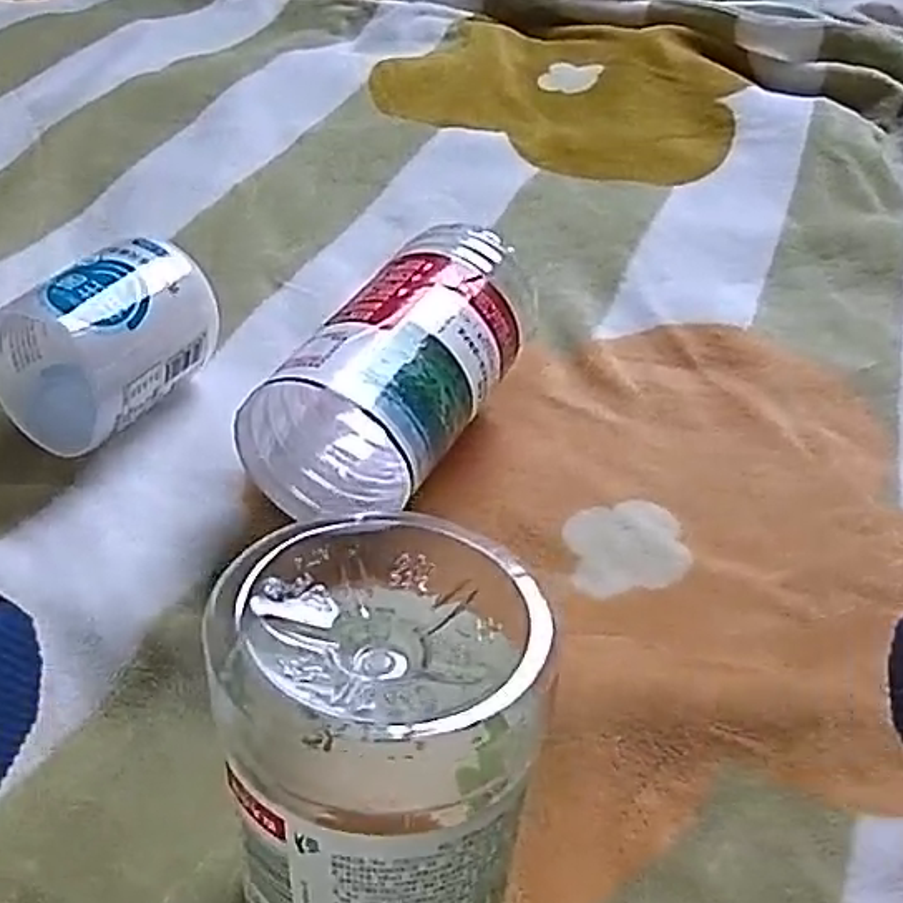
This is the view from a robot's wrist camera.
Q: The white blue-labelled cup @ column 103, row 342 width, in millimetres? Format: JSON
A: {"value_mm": 59}
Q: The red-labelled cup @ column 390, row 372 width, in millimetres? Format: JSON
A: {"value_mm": 58}
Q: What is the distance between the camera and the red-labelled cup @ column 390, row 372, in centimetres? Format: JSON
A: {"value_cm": 31.6}
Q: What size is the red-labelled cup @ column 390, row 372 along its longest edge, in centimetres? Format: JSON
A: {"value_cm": 11.8}
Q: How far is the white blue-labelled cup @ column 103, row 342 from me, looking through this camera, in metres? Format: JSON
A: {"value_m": 0.334}
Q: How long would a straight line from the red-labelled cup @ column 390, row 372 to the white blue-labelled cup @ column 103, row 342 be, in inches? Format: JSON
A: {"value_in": 4.0}
